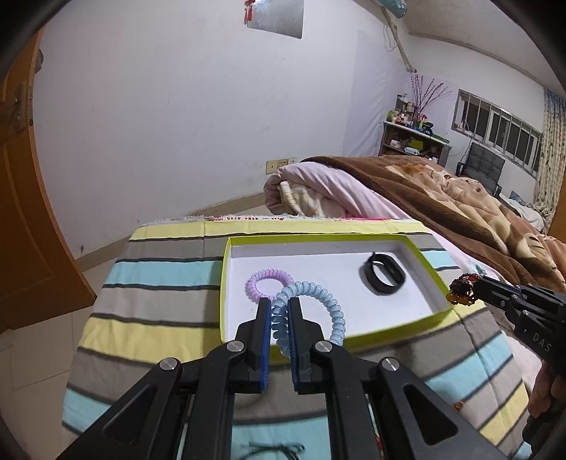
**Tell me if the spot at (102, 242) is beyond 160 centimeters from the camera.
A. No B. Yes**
A

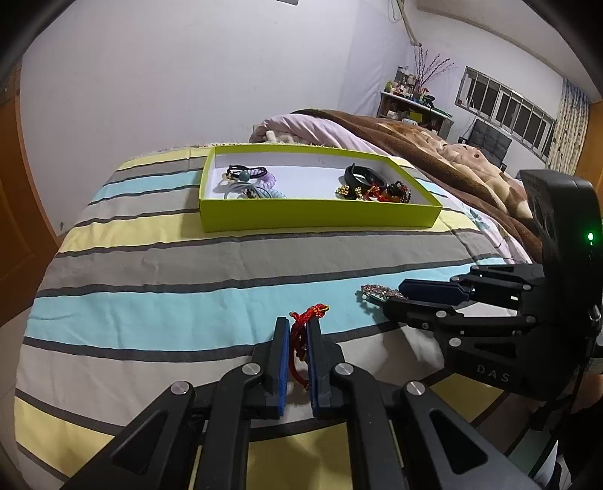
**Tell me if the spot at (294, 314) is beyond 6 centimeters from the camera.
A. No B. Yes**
B

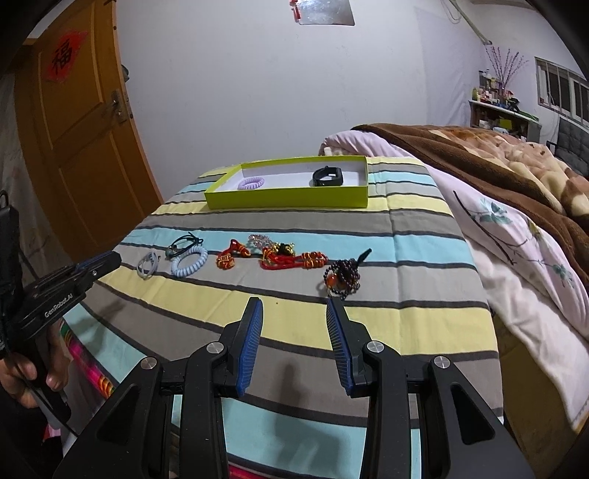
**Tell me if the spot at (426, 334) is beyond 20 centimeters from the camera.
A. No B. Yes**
A

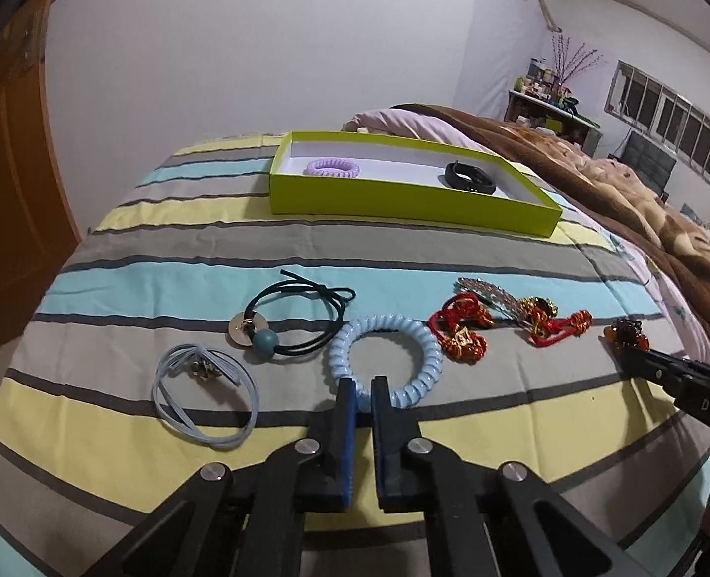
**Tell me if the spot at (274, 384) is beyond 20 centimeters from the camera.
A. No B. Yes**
A

